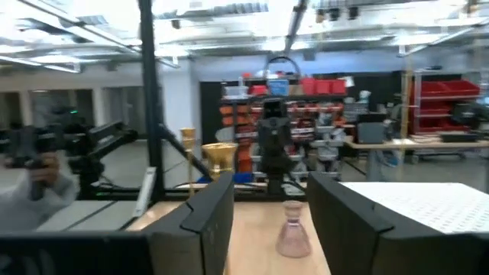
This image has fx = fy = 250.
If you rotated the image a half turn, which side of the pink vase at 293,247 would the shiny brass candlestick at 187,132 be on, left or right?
Right
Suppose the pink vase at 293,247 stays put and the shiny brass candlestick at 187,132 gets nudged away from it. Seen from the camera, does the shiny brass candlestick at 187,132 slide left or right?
Left
